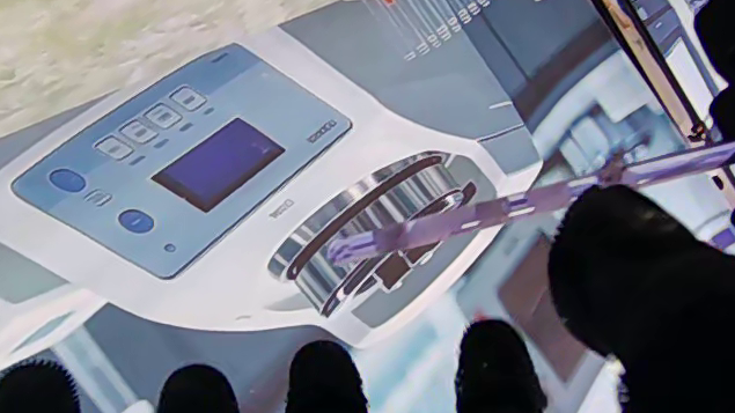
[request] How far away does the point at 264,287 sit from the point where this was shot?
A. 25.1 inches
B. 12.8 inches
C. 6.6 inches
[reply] A
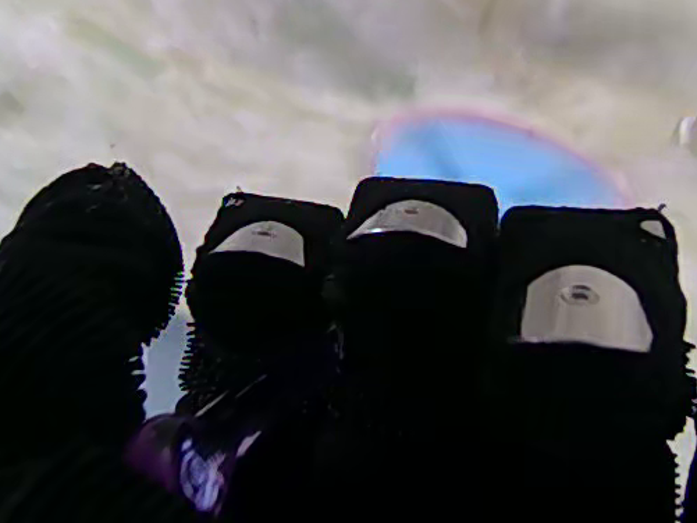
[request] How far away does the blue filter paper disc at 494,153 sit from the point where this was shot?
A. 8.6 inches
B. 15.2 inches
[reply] A
